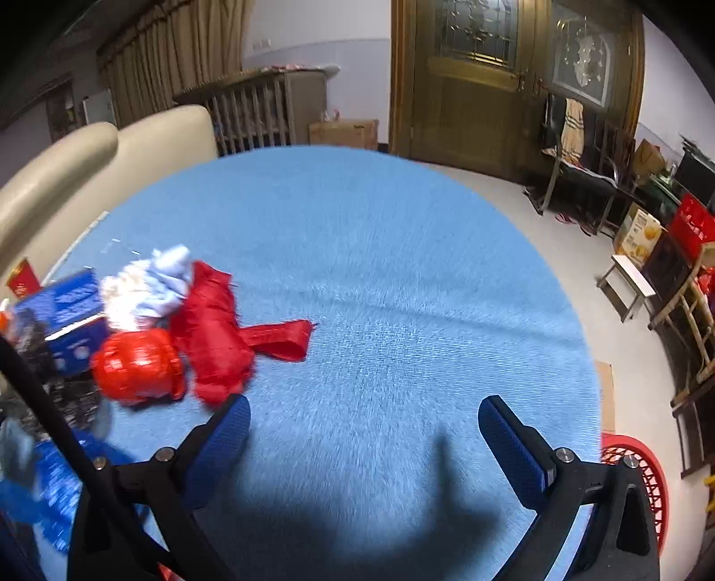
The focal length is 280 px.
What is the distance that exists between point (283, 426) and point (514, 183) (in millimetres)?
2625

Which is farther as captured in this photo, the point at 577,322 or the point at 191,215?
the point at 191,215

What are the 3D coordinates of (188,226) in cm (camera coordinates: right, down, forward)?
(-22.4, -11.5, 29.2)

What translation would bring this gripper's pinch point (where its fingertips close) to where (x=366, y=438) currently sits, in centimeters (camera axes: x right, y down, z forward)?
(0.2, 2.9, 0.7)

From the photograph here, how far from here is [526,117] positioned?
152.3 cm

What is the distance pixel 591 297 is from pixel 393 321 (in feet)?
4.900

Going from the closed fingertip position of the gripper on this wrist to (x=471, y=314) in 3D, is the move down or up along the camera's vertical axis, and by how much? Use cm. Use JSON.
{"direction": "up", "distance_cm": 3.7}

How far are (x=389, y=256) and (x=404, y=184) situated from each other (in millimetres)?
172

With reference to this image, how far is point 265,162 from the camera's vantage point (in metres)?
0.437

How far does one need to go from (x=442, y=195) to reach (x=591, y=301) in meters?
1.317

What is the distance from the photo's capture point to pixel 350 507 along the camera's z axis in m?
0.111

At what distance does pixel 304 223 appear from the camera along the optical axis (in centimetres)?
27.4

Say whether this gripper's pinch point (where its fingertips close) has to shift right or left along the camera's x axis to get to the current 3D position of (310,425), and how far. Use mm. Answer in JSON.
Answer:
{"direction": "left", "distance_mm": 29}

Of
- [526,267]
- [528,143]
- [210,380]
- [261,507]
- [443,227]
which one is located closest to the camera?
[261,507]

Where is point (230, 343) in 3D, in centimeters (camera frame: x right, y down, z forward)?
(-7.4, 1.6, 14.2)

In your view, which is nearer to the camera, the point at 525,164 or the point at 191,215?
the point at 191,215

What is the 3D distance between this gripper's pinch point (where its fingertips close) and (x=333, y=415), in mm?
29

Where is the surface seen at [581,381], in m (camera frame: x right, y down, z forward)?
(0.159, 0.047, 0.148)

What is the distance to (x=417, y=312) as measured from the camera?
19.2 cm

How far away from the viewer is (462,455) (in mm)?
126

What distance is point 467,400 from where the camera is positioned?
0.485 ft

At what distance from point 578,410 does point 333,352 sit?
0.172m

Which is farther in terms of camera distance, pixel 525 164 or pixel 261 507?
pixel 525 164

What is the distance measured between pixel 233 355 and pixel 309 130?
86.37 inches

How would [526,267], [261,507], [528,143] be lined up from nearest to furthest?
[261,507]
[526,267]
[528,143]

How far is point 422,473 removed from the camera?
12.2cm

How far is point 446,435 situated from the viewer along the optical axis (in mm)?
134
